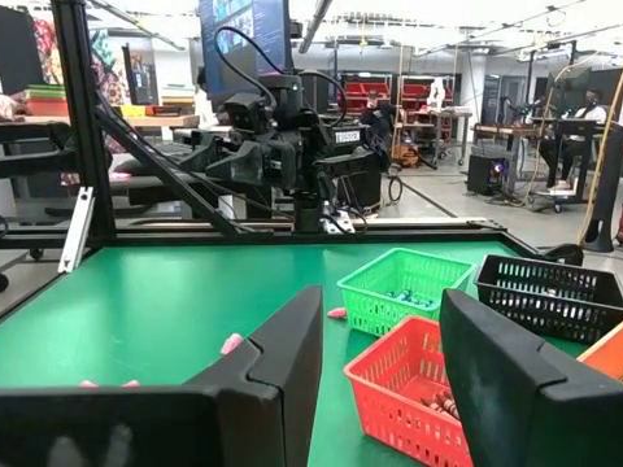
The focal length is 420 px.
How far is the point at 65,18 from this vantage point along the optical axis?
0.656 metres

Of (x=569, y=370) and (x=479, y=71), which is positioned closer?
(x=569, y=370)

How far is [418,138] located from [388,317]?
4.464 metres

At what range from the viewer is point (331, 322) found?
1.769 ft

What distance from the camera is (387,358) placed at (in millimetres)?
389

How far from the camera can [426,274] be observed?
0.617 metres

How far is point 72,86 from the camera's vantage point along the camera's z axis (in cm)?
69.4

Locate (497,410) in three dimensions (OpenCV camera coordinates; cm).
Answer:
(3.1, 3.0, 6.8)

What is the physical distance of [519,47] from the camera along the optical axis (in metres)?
4.273

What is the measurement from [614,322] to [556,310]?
0.061 metres

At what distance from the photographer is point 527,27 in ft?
13.773

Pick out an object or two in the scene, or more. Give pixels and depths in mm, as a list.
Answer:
- red bin (409, 376): 422 mm

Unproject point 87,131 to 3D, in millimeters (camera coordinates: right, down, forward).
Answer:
(-372, -170, 725)

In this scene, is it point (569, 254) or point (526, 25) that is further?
point (526, 25)

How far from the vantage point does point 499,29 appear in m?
4.255

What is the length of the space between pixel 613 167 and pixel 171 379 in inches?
140.22

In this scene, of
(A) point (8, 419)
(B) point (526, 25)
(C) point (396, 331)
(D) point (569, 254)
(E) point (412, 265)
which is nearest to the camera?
(A) point (8, 419)

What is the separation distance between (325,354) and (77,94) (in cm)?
57.9
